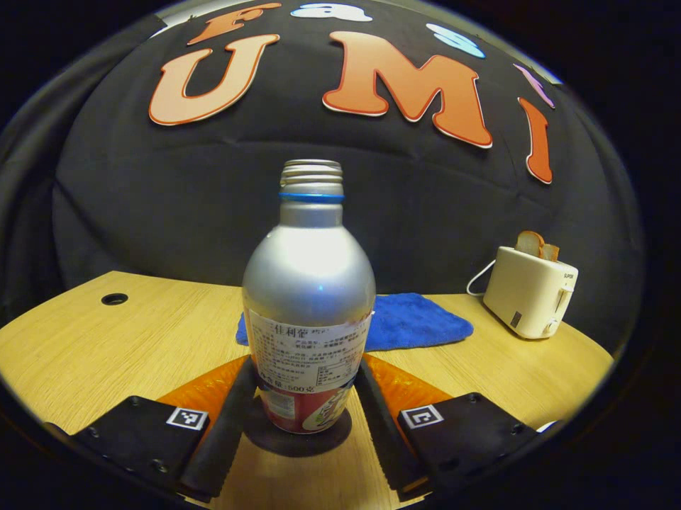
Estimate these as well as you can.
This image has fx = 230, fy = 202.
The depth of the surface at (367, 224) is 390 mm.
Comparing how far the surface at (267, 410) and the surface at (194, 343) are from the camera, the nearer is the surface at (267, 410).
As for the surface at (208, 211) and the surface at (157, 341), the farther away is the surface at (208, 211).
The depth of the surface at (266, 214) is 350 mm.
From where the picture was taken, the surface at (467, 339) is about 299 mm away.
